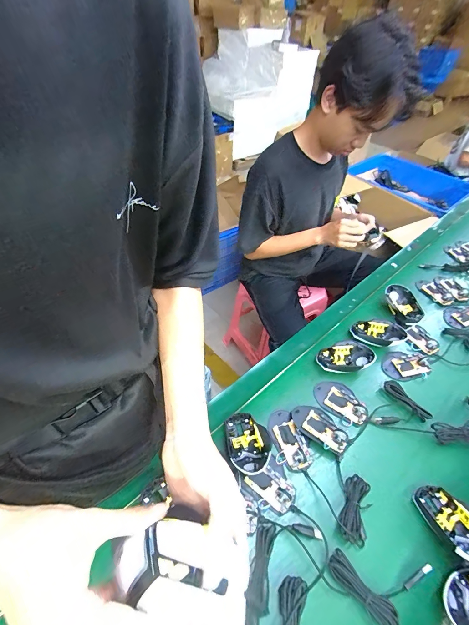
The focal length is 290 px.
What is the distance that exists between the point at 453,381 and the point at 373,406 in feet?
0.702

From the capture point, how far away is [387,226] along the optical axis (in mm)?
1366

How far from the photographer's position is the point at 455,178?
5.204ft

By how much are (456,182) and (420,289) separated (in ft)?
3.985

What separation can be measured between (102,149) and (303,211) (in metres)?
0.788

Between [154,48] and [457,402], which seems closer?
[154,48]

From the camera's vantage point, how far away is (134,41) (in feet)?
0.536

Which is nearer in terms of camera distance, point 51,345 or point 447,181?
point 51,345

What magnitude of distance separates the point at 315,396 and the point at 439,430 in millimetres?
228

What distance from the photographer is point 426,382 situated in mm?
639

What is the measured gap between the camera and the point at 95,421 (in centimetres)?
29.7

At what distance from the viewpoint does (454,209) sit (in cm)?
116.1

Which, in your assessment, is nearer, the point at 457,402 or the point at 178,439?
the point at 178,439

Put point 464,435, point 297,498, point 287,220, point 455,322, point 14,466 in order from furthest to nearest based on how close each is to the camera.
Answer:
point 287,220, point 455,322, point 464,435, point 297,498, point 14,466

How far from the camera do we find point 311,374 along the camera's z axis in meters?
0.636

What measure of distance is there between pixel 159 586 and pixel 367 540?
38.0 cm

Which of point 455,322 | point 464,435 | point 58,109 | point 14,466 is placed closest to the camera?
point 58,109

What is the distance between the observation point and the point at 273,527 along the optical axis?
1.450 feet

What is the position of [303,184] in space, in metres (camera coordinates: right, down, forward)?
(0.200, -0.373, 0.839)

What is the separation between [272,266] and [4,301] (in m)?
0.878

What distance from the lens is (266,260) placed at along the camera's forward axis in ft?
3.308

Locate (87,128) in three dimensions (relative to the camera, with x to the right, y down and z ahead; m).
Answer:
(-0.086, -0.108, 0.168)

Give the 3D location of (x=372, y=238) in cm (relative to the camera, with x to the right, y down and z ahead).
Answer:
(40.6, -21.8, 84.8)
